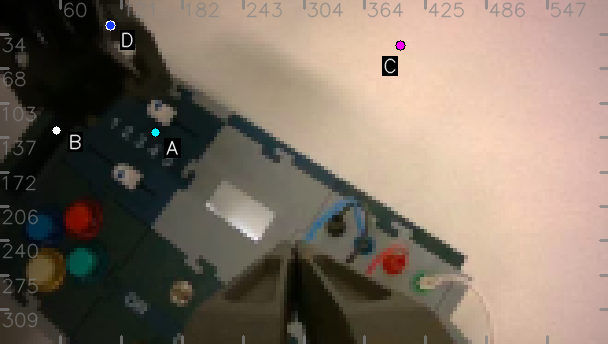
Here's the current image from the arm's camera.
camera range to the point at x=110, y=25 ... 0.192 m
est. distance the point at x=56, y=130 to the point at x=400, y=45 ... 0.331 m
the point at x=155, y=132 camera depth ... 0.305 m
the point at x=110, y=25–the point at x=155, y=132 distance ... 0.122 m
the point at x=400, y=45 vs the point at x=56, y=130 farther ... the point at x=400, y=45
